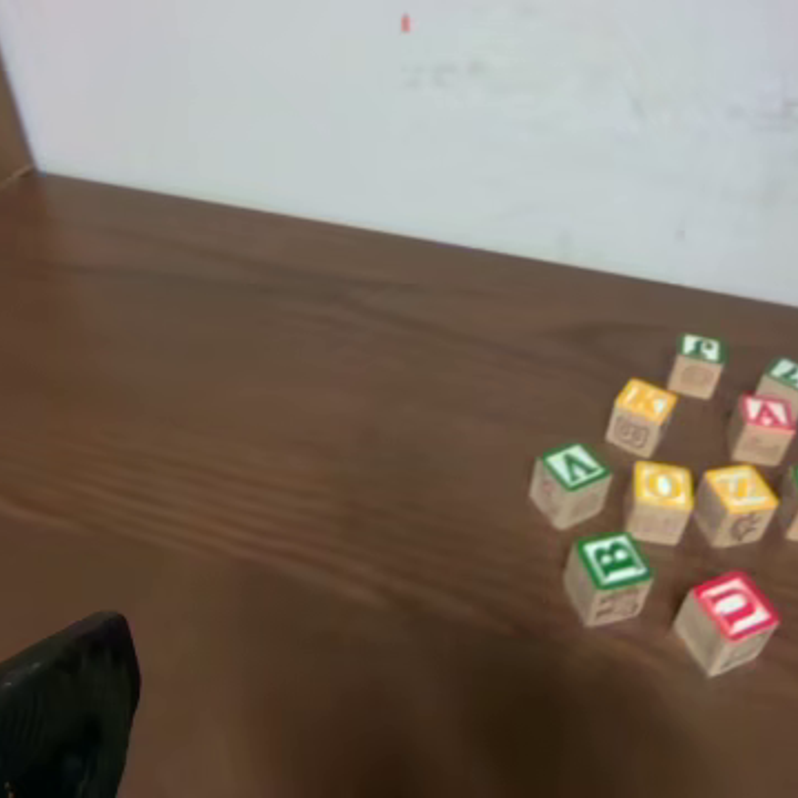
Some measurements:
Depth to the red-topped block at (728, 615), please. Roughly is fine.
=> About 32 centimeters from the camera.
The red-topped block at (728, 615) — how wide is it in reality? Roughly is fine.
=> About 4 centimeters.
